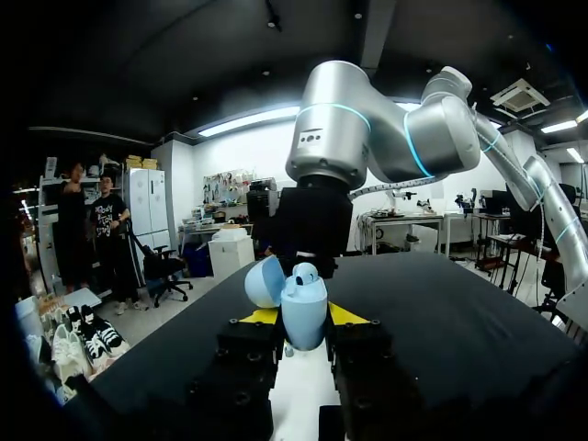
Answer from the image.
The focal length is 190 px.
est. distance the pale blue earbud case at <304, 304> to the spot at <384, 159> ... 22 cm
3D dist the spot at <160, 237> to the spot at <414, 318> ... 359 cm
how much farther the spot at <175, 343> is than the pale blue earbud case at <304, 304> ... 14 cm
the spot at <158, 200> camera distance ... 261 cm
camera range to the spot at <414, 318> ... 26 cm
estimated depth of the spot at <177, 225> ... 295 cm
